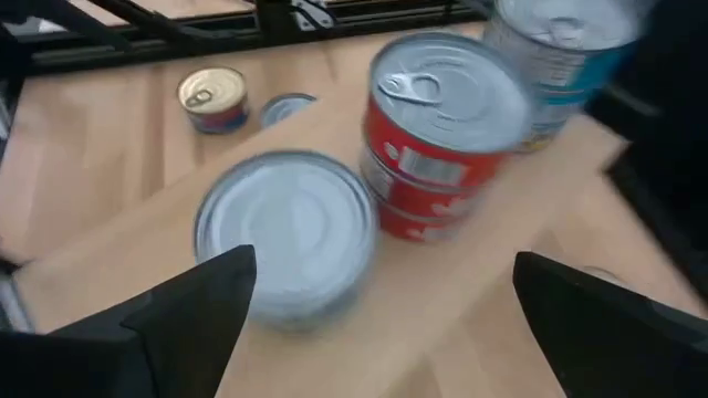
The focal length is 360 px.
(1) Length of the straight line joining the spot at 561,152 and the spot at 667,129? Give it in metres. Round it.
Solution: Approximately 0.26 m
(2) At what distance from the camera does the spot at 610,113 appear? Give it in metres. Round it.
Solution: Approximately 0.30 m
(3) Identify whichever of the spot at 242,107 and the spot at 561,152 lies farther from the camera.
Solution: The spot at 242,107
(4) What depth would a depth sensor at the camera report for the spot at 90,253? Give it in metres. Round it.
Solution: Approximately 0.22 m
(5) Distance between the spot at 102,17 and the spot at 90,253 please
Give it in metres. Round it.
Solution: Approximately 0.51 m
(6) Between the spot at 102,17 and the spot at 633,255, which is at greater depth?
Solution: The spot at 102,17
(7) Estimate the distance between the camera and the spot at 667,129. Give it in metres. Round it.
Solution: Approximately 0.43 m
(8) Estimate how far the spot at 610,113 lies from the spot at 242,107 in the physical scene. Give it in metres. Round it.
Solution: Approximately 0.39 m
